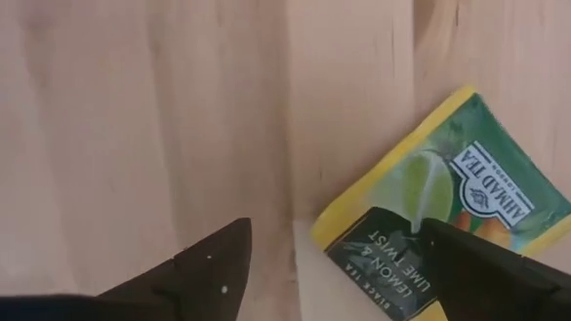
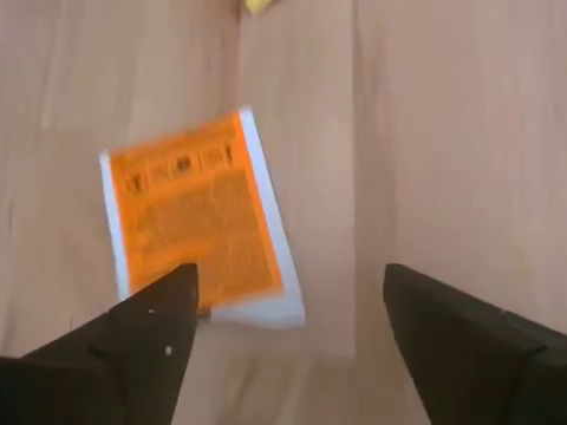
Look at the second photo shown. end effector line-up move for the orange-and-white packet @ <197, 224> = left: 3.3 cm, then up: 0.5 cm
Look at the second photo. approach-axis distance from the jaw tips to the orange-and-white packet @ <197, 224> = 3.1 cm
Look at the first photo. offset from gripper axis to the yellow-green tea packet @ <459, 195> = right: 4.1 cm, then up: 1.2 cm
